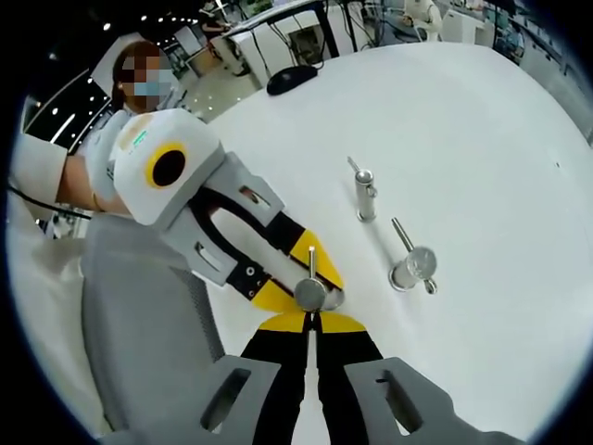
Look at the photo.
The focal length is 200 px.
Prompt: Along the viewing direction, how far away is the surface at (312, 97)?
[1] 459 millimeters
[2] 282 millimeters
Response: 2

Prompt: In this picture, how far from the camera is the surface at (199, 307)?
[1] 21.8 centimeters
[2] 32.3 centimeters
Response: 1

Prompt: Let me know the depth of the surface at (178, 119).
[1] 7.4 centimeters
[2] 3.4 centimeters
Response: 1

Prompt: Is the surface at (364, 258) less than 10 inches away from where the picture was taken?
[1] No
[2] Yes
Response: 2

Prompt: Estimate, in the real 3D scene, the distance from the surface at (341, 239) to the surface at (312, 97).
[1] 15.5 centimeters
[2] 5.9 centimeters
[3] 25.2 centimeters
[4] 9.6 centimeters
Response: 3

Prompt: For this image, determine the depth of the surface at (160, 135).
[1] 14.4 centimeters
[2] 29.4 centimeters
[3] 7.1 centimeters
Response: 3

